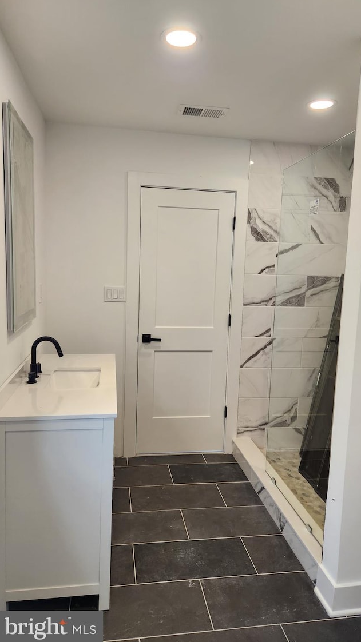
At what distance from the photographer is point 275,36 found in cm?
179

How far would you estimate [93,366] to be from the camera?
2.68 m

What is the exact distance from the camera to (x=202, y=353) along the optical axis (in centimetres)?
337

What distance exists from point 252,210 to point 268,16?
1.67 metres

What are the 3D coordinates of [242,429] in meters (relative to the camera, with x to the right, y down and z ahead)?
(0.49, 0.85, 3.48)

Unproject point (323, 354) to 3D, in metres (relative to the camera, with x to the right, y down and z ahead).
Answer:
(0.89, 0.21, 2.77)

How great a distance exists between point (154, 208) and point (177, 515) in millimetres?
2022

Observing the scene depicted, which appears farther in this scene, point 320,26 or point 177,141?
point 177,141

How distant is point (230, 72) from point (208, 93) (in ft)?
0.92

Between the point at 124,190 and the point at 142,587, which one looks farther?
the point at 124,190

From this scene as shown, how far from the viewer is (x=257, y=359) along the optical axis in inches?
135

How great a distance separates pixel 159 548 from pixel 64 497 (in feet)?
2.52

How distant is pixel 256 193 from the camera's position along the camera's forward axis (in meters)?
3.28

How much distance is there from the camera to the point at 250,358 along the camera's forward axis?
11.2 ft

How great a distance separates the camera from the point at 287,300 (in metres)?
2.96

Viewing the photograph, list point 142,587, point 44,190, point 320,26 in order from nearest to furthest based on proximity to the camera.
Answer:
1. point 320,26
2. point 142,587
3. point 44,190

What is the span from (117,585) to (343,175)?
7.39 feet

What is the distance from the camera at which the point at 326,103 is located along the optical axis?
2.43m

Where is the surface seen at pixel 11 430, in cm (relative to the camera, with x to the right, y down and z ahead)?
(-66, 43, 173)

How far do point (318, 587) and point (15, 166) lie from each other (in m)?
2.34

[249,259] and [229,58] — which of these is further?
[249,259]

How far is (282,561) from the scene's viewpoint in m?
2.25

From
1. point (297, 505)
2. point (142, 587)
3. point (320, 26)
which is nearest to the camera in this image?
point (320, 26)
